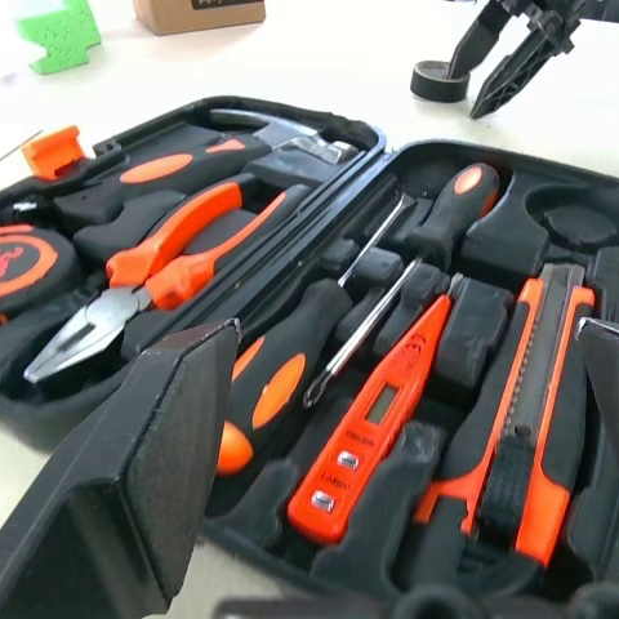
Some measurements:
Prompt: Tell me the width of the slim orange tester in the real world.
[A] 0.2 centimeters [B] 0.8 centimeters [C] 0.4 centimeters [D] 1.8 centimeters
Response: [D]

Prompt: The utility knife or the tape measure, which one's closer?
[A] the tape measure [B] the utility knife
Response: [B]

